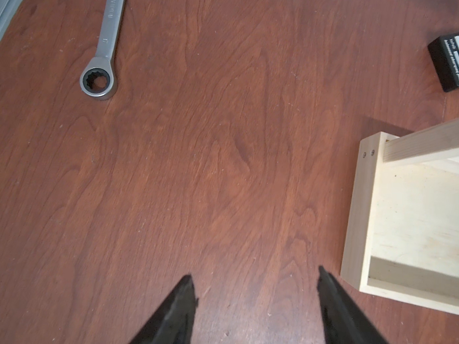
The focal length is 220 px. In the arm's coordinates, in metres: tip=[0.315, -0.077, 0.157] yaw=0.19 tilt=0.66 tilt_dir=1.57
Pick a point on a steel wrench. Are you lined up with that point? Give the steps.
Steel wrench: pixel (99, 65)
Where the gripper would land, going straight down: (239, 232)
Offset right in the picture ~ -0.150 m
Offset up in the picture ~ 0.163 m
Picture right, in the arm's axes = (cos(yaw), sin(yaw)) = (cos(0.19), sin(0.19)) = (0.982, 0.189)
Picture up, in the arm's axes = (-sin(yaw), cos(yaw)) = (-0.189, 0.982)
Move = offset right * picture right + offset up * picture up = -0.150 * (0.982, 0.189) + 0.163 * (-0.189, 0.982) = (-0.178, 0.132) m
Target = tip + move = (0.315, -0.077) + (-0.178, 0.132) = (0.137, 0.055) m
Length of the move = sqrt((-0.178)**2 + 0.132**2) = 0.222 m
Lined up (within 0.02 m)? 0.222 >= 0.02, so no
